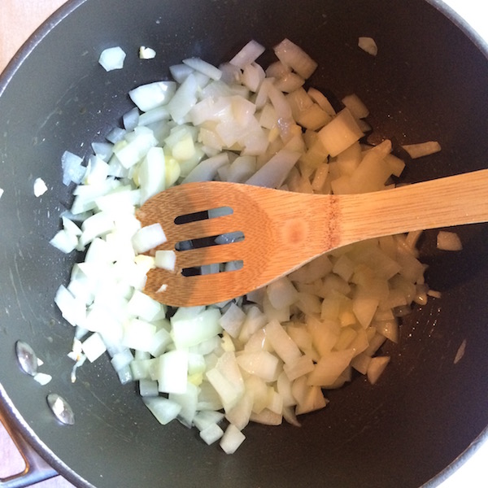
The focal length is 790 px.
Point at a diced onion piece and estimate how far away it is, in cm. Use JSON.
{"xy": [275, 169], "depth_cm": 38.3}
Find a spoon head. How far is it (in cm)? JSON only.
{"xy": [208, 241], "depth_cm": 39.5}
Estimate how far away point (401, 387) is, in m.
0.363
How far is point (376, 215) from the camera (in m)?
0.320
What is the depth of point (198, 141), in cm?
38.9
